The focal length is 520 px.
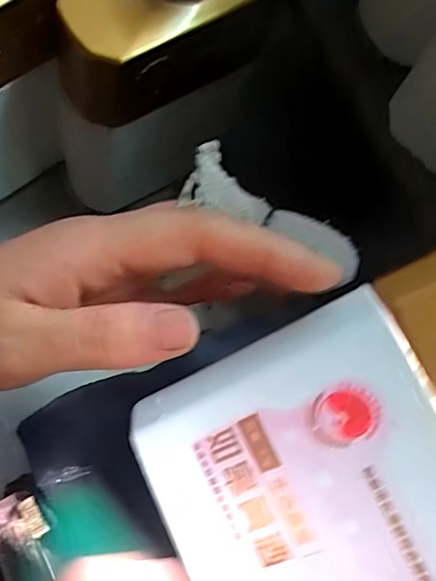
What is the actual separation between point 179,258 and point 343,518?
0.300ft

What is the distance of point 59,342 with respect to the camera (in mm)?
153

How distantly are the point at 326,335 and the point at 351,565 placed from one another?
0.068m

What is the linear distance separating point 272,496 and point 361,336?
0.181 ft

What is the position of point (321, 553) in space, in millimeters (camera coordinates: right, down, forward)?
(30, 81, 153)

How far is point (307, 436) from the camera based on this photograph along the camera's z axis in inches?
6.30

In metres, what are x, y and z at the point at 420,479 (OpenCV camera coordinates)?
(0.054, 0.054, 0.150)

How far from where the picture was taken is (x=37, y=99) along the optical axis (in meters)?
0.301

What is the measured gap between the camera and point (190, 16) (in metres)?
0.259

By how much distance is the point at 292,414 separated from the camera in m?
0.162

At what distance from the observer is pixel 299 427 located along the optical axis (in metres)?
0.161

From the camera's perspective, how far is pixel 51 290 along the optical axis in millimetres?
162

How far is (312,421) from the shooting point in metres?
0.161

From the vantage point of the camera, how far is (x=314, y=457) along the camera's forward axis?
15.8 cm

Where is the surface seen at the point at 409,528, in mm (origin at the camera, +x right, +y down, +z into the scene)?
(52, 68, 149)

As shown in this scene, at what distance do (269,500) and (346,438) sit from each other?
0.030m
